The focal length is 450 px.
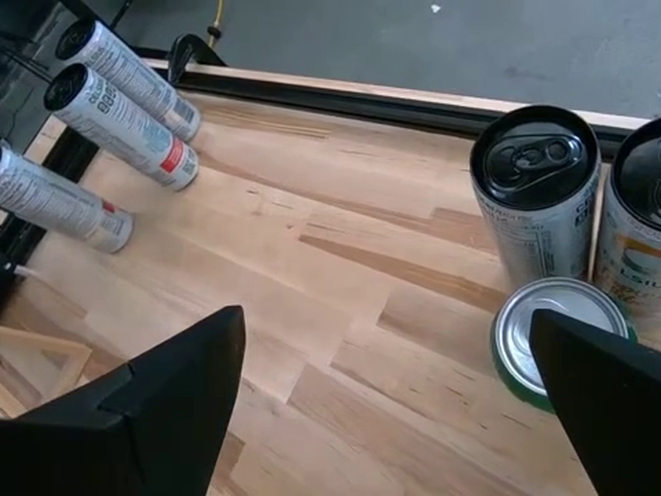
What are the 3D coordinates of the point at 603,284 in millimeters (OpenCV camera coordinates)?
(151, 20, 236)

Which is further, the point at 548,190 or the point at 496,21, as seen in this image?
the point at 496,21

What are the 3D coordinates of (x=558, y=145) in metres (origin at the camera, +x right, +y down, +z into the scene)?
(0.100, -0.045, 0.188)

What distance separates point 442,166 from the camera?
39.1 cm

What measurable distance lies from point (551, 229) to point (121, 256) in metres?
0.495

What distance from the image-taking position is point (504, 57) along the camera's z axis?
4.772 ft

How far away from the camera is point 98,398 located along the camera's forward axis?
6.4cm

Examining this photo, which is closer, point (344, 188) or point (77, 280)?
point (344, 188)

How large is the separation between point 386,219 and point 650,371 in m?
0.332

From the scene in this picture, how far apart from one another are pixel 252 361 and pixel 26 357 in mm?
332

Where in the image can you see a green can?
(521, 328)

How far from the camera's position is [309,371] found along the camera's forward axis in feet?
1.236

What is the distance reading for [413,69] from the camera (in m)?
1.612

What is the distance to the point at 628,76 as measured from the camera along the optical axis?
4.044 ft

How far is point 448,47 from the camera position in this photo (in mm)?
1581

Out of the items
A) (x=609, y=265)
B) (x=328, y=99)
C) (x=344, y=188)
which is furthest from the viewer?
(x=328, y=99)

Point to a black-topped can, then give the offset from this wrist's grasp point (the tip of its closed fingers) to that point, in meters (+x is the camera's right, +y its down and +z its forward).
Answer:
(536,179), offset (0.072, -0.048, 0.079)

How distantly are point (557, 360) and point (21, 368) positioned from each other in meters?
0.631

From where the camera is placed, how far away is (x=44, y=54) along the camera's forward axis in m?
3.006
